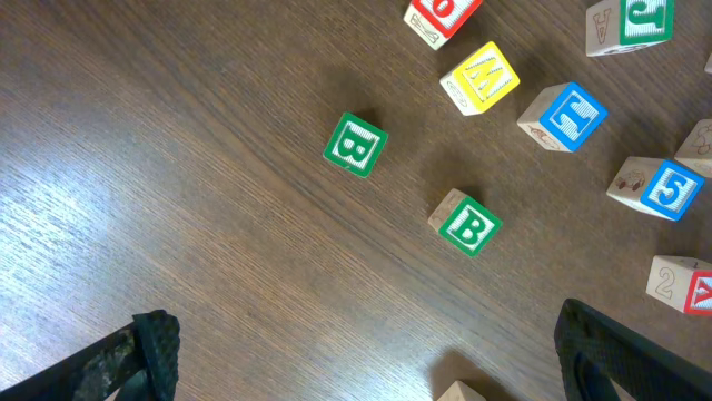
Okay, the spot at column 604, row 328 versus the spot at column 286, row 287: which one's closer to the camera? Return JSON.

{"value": "spot at column 604, row 328"}

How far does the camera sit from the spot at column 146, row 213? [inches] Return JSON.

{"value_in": 10.0}

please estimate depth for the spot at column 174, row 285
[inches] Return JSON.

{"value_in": 10.4}

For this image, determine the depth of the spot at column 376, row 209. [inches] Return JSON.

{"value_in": 10.0}

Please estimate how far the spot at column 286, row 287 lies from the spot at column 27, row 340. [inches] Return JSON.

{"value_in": 8.0}

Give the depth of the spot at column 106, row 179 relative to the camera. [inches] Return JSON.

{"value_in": 9.8}

